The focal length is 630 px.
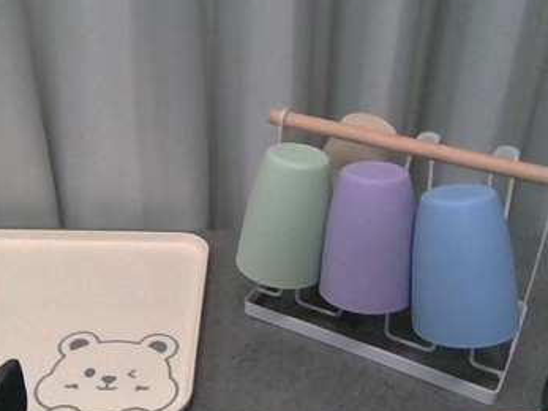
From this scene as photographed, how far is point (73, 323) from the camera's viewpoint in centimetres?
57.1

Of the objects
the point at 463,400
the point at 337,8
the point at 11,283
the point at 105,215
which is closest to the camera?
the point at 463,400

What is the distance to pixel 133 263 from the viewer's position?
0.67 metres

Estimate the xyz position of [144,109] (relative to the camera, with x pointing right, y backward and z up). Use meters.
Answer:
(-0.135, -0.651, 0.099)

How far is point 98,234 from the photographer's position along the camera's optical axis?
701 millimetres

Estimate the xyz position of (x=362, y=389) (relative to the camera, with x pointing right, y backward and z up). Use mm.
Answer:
(72, -516, -151)

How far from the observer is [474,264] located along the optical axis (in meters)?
0.46

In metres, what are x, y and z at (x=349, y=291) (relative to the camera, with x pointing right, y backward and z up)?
(0.060, -0.506, -0.069)

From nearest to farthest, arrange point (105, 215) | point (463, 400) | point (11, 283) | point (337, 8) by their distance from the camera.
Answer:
1. point (463, 400)
2. point (11, 283)
3. point (337, 8)
4. point (105, 215)

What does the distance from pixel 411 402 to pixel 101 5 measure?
0.45 meters

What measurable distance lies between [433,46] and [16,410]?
671 millimetres

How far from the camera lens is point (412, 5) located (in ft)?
2.08

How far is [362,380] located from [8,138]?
0.44m

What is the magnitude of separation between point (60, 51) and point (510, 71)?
0.46 meters

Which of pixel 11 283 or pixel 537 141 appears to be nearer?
pixel 11 283

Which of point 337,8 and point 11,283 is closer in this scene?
point 11,283

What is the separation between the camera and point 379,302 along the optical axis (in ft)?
1.65

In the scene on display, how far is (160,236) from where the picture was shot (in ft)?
2.31

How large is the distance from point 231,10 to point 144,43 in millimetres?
95

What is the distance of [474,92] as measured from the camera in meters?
0.68

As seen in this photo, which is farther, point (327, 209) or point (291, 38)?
point (291, 38)

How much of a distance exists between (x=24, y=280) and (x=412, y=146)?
0.41m

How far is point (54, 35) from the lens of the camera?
0.63m
